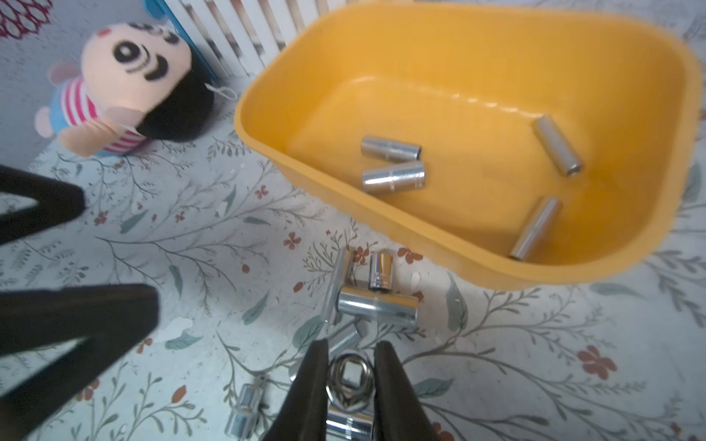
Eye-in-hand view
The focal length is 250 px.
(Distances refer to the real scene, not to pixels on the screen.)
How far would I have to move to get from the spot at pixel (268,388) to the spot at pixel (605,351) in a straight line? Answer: 18.9 centimeters
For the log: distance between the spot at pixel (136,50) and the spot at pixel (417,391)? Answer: 34.5 centimeters
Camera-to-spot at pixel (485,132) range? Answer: 19.9 centimeters
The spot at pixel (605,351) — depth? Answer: 12.7 centimeters
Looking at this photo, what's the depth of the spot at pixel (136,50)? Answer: 22.9 centimeters
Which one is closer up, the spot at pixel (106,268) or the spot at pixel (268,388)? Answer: the spot at pixel (268,388)
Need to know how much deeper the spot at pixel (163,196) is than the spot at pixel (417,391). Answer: 12.7 centimeters
